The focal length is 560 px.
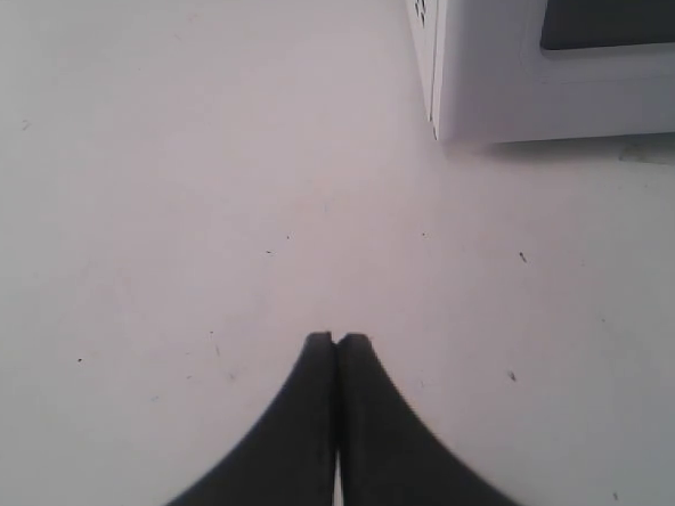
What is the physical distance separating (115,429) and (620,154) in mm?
326

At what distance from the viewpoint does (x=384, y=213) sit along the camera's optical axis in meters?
0.333

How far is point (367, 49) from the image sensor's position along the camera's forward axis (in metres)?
0.493

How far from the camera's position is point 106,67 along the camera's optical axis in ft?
1.651

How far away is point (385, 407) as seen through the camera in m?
0.087

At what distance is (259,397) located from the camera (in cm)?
24.9

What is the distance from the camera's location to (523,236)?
310 mm

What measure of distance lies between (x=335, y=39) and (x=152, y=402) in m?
0.382

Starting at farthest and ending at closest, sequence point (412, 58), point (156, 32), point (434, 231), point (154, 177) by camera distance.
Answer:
point (156, 32)
point (412, 58)
point (154, 177)
point (434, 231)

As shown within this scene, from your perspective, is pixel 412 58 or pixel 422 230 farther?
pixel 412 58

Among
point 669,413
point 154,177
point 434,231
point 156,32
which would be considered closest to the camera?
point 669,413

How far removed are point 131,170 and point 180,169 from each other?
0.034 metres

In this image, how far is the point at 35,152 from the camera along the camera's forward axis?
1.336ft

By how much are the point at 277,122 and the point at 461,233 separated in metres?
0.174

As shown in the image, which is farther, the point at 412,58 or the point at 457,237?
the point at 412,58

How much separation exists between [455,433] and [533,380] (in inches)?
1.72

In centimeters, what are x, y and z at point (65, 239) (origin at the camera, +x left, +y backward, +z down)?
(16.2, -33.4, -0.8)

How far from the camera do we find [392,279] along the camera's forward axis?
0.967ft

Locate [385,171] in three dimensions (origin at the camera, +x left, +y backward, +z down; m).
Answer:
(-0.031, -0.362, -0.053)

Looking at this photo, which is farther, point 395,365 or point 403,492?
point 395,365

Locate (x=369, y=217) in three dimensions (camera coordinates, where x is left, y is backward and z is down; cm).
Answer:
(-1.9, -33.1, -2.1)

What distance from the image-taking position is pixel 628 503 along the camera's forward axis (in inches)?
8.23

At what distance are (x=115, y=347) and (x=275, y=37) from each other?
1.191 feet
